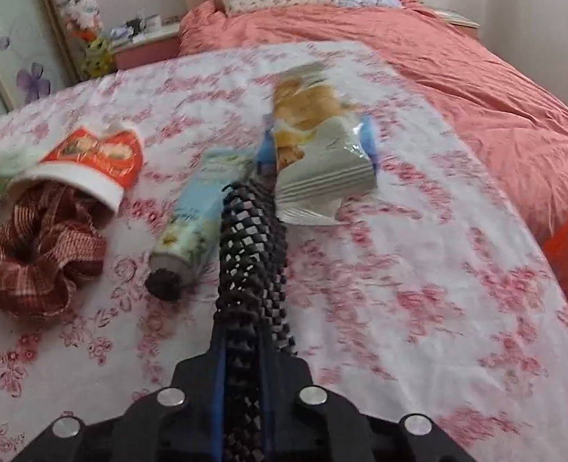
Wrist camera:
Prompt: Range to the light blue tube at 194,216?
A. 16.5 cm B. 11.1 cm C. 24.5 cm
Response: A

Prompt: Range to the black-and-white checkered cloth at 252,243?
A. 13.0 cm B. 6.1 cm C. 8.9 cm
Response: A

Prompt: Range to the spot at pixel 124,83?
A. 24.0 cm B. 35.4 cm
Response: B

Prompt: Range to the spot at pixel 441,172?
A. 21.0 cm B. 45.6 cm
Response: A

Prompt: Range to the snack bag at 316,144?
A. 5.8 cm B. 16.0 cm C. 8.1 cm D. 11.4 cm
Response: B

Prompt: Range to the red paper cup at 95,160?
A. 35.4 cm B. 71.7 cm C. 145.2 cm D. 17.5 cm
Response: D

